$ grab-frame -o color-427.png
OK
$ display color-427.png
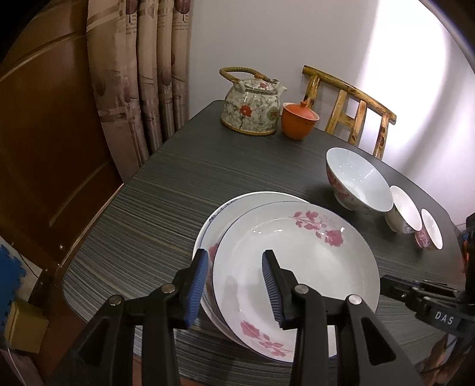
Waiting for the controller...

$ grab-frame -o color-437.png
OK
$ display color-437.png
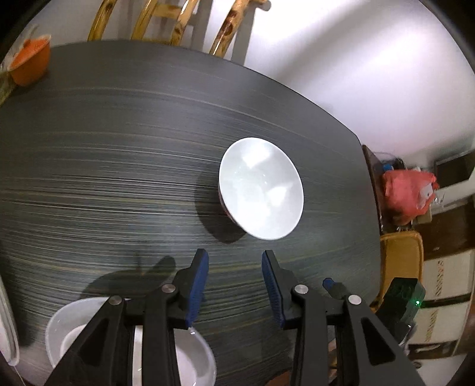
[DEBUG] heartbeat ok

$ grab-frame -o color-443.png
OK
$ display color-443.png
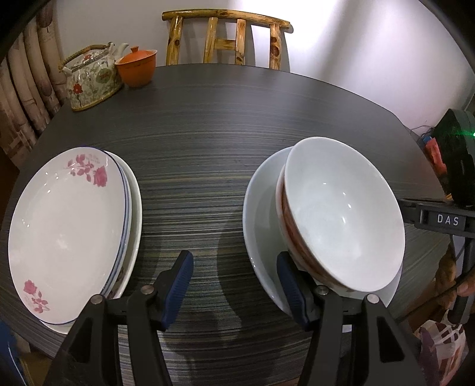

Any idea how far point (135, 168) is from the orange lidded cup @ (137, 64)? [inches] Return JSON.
{"answer_in": 9.2}
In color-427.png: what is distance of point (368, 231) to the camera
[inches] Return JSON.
{"answer_in": 10.0}
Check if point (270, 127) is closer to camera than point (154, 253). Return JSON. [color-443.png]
{"answer": false}
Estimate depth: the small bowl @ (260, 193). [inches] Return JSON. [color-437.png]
{"answer_in": 9.0}
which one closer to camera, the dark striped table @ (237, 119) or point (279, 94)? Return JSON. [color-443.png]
{"answer": "dark striped table @ (237, 119)"}
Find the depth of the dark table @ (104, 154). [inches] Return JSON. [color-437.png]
{"answer_in": 6.3}
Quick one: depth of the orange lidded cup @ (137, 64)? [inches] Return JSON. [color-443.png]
{"answer_in": 8.8}
